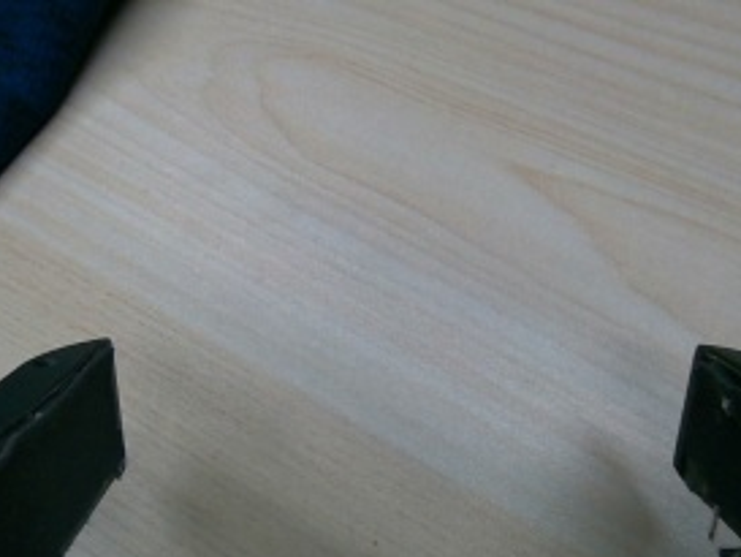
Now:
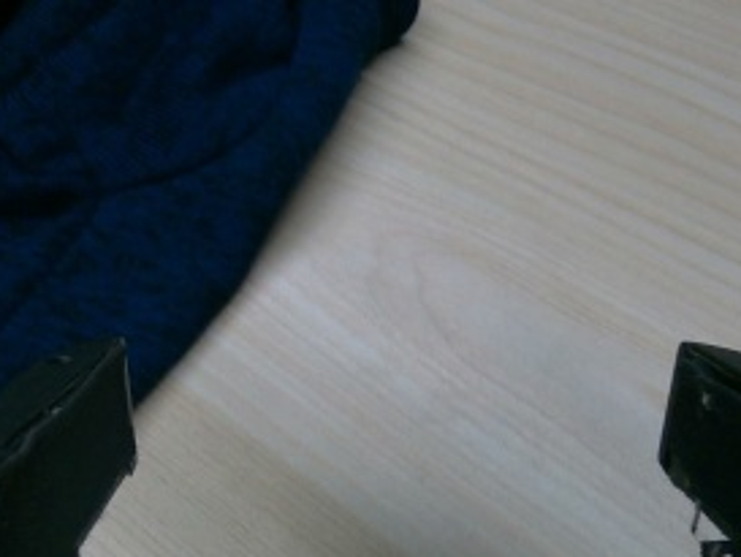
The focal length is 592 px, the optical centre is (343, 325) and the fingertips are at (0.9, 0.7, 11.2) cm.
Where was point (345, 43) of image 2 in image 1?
out of view
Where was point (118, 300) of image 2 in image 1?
out of view
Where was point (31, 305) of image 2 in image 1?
out of view
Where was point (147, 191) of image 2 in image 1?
out of view
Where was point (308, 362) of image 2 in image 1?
[133, 177]
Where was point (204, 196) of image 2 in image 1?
[0, 4]
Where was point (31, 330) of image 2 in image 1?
out of view
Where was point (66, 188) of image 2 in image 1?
out of view
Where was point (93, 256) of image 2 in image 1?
out of view
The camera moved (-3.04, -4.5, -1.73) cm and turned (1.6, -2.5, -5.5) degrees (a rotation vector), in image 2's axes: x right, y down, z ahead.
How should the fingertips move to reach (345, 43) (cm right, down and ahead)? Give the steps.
In image 1: out of view, so can't triangulate
Depth by eye ≈ 18.4 cm
Right of the camera = (x - centre x) · depth / focal length = (345 - 343) · 18.4 / 592 = 0.1 cm
Down from the camera = (y - centre y) · depth / focal length = (43 - 325) · 18.4 / 592 = -8.8 cm
From the fingertips = (right, down, depth) - fingertips = (0.1, -8.8, 18.4) - (0.9, 0.7, 11.2) = (-0.8, -9.5, 7.2) cm
Between the fingers? no
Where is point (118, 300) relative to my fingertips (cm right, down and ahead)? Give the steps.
In image 1: out of view, so can't triangulate
Depth by eye ≈ 15.9 cm
Right of the camera = (x - centre x) · depth / focal length = (118 - 343) · 15.9 / 592 = -6.0 cm
Down from the camera = (y - centre y) · depth / focal length = (300 - 325) · 15.9 / 592 = -0.7 cm
From the fingertips = (right, down, depth) - fingertips = (-6.0, -0.7, 15.9) - (0.9, 0.7, 11.2) = (-6.9, -1.4, 4.7) cm
Between the fingers? no
